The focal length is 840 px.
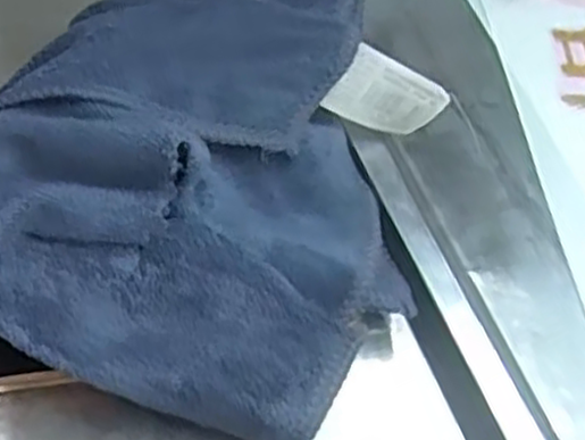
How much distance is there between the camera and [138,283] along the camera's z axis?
0.860ft

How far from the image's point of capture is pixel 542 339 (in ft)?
1.019

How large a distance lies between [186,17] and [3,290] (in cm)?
11.5

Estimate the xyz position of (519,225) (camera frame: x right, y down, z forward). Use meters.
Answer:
(0.085, 0.002, 0.332)

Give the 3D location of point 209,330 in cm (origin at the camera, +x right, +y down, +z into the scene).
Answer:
(-2.6, 3.5, 26.7)

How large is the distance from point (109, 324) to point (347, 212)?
3.80 inches

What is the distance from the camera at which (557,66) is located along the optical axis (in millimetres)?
379

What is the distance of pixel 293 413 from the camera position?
256mm

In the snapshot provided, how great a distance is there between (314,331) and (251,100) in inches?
3.20

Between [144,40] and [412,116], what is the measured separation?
0.105 metres

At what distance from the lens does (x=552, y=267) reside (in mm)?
327

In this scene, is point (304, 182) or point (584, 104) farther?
point (584, 104)

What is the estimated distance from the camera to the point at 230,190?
0.297 metres

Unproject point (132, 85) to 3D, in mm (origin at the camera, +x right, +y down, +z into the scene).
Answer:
(-52, -44, 269)

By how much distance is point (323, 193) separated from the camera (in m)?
0.308

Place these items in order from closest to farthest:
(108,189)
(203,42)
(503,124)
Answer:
(108,189)
(203,42)
(503,124)

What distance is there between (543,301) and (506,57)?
0.117 m

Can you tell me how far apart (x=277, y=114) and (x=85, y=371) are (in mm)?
110

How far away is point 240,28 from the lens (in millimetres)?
296

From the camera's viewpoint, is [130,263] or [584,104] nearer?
[130,263]

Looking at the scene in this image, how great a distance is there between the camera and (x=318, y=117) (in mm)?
316

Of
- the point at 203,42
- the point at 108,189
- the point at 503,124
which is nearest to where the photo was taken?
the point at 108,189

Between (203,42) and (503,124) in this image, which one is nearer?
(203,42)
